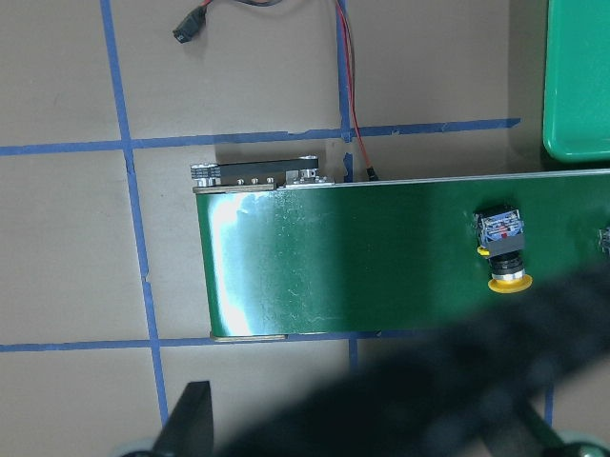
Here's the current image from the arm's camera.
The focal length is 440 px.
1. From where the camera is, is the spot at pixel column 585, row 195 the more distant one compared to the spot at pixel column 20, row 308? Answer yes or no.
no
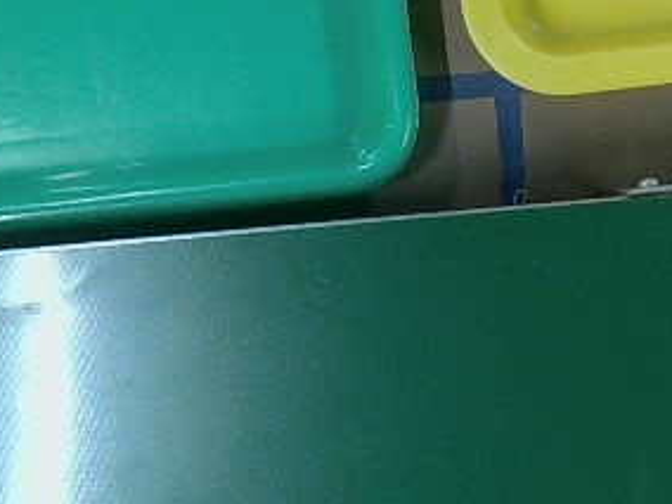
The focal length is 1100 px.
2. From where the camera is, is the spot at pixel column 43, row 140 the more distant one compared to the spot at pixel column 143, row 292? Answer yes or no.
yes
